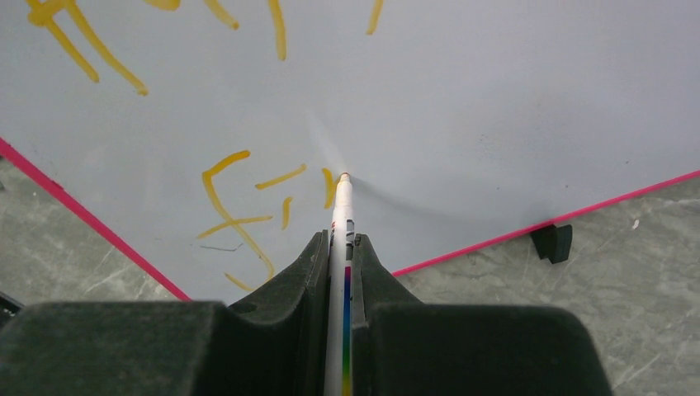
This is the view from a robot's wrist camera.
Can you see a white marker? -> yes
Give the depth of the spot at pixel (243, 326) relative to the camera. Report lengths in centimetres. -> 4
